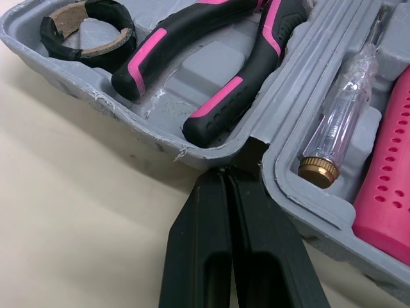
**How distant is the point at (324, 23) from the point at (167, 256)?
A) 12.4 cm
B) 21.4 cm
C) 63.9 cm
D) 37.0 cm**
A

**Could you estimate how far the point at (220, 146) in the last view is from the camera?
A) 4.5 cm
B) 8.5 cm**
B

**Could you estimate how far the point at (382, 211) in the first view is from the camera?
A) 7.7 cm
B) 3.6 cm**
A

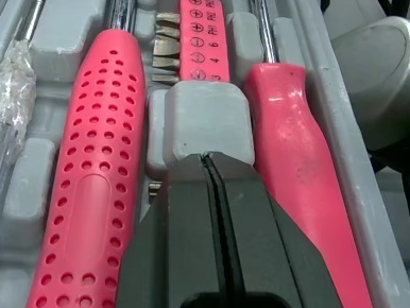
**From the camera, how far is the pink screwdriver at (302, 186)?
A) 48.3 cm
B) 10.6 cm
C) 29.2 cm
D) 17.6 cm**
B

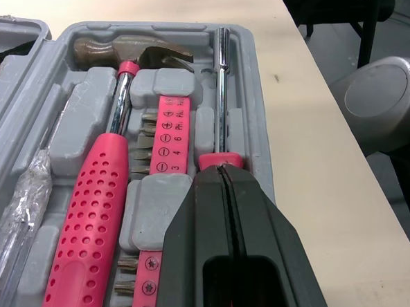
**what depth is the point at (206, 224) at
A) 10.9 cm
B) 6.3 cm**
B

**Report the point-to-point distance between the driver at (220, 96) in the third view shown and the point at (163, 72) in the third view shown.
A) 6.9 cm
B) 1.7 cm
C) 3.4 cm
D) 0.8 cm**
C

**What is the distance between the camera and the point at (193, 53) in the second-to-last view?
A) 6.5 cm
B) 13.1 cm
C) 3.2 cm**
B

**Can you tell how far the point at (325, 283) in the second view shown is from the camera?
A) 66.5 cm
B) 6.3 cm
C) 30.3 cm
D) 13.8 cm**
B

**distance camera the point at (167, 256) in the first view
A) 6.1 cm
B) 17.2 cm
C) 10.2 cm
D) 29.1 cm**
A

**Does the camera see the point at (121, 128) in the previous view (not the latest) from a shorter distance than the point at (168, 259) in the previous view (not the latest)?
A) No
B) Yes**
A

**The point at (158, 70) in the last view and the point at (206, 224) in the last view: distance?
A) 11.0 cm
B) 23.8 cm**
A

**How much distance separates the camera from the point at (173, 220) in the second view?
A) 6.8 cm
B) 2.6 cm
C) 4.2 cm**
A

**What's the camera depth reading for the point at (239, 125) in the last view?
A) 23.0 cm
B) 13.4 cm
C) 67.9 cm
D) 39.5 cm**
B

